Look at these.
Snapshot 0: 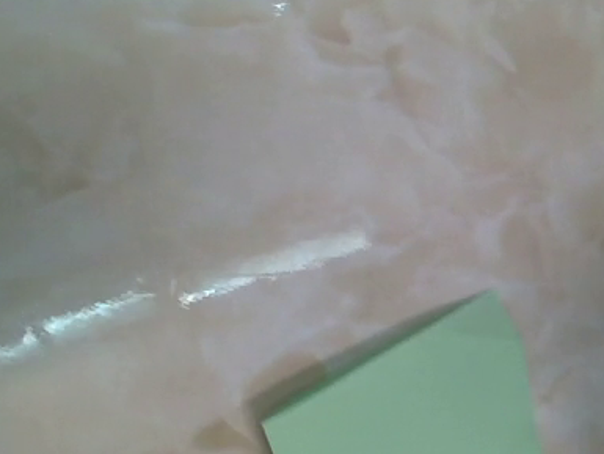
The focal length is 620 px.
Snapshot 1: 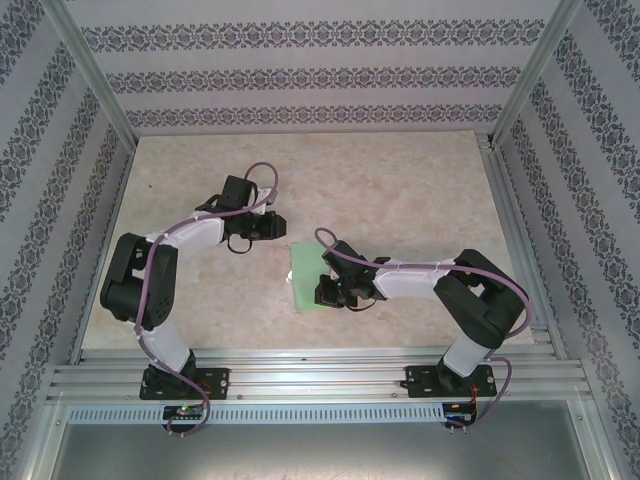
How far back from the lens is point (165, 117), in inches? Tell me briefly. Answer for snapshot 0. Roughly 6.1 inches from the viewpoint.
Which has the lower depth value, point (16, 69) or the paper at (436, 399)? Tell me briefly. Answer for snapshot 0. Point (16, 69) is nearer.
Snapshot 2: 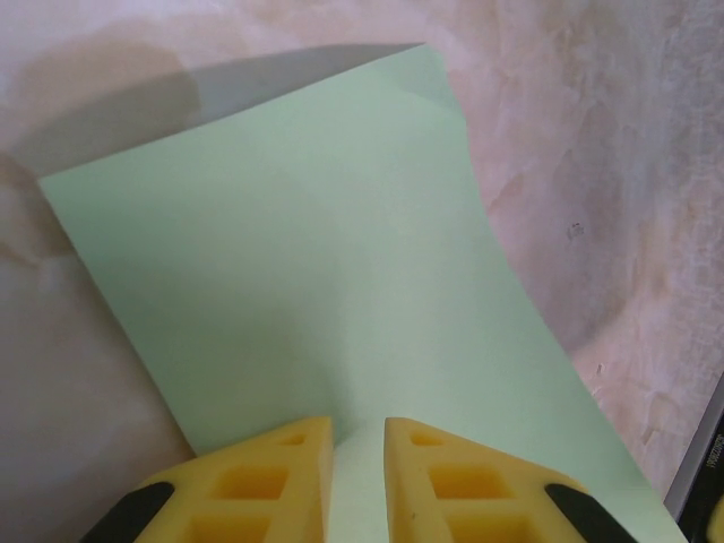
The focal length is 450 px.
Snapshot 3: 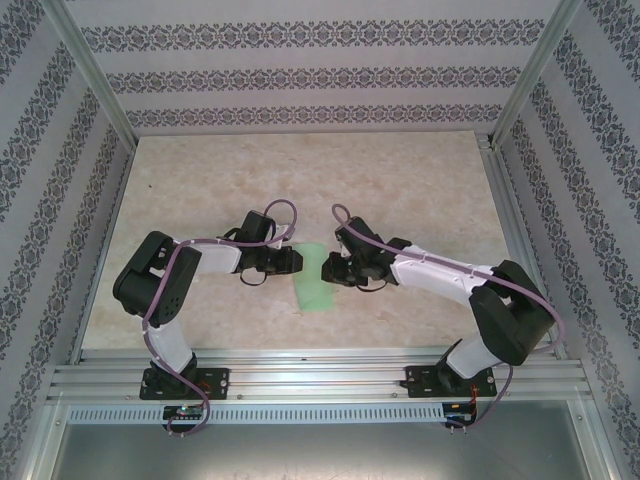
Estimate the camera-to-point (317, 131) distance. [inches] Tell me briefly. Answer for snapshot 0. Maybe 6.9 inches.
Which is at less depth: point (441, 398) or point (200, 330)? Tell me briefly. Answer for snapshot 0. Point (200, 330), it seems.
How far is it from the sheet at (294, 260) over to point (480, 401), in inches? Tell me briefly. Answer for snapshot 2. About 3.2 inches, straight-line.
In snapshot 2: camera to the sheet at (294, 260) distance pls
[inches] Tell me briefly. The sheet at (294, 260) sits about 3.5 inches away.
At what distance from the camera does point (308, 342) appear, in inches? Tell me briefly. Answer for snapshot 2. Roughly 3.6 inches from the viewpoint.
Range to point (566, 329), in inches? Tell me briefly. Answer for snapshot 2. Around 6.8 inches.
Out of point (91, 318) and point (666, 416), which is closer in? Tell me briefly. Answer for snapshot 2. Point (91, 318).
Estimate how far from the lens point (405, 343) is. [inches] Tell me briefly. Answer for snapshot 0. Depth: 7.2 inches.
